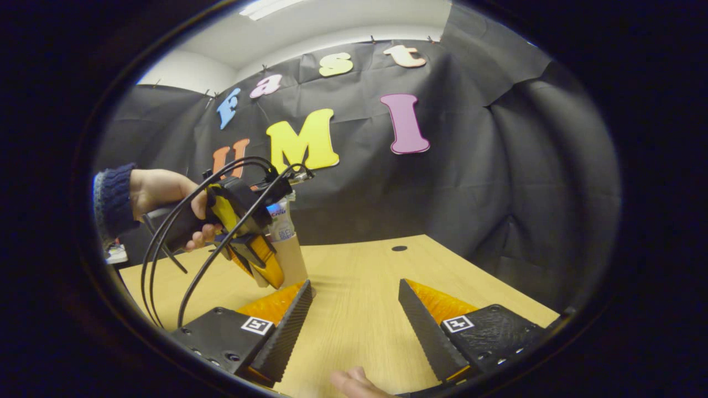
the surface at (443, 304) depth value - 0.089 metres.
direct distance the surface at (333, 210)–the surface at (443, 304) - 0.654 metres.
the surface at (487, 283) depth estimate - 0.232 metres.
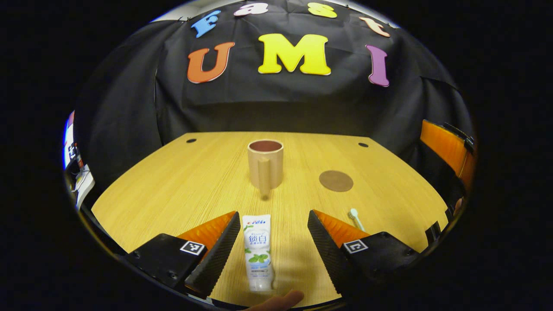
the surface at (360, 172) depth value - 0.344 metres.
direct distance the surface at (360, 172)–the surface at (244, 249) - 0.362 metres.
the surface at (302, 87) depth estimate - 0.532 metres.
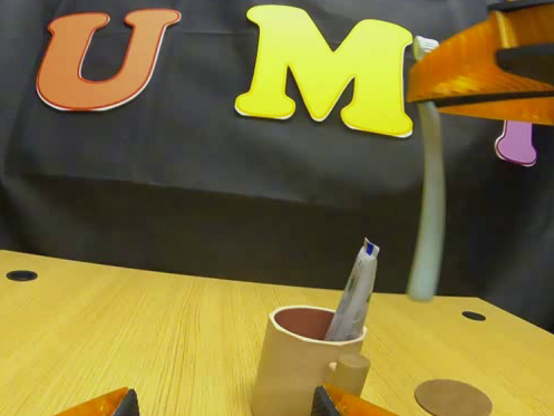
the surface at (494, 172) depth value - 0.681 metres.
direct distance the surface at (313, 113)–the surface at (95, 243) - 0.476 metres.
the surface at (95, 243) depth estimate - 0.573 metres.
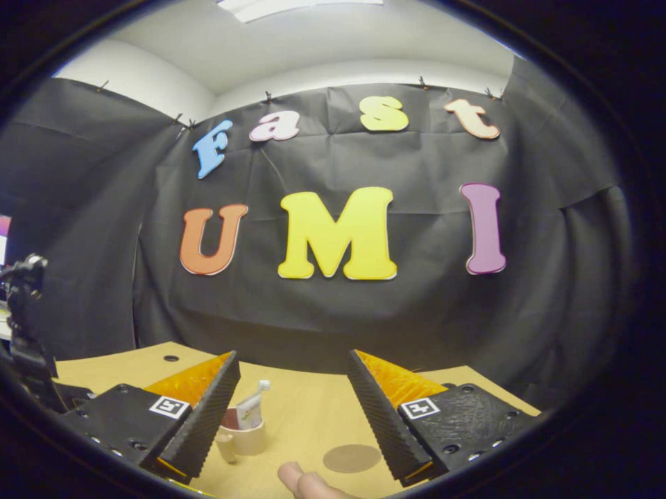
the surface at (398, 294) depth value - 0.606 metres.
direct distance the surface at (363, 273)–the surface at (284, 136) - 0.704 metres.
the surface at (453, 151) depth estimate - 0.647 metres.
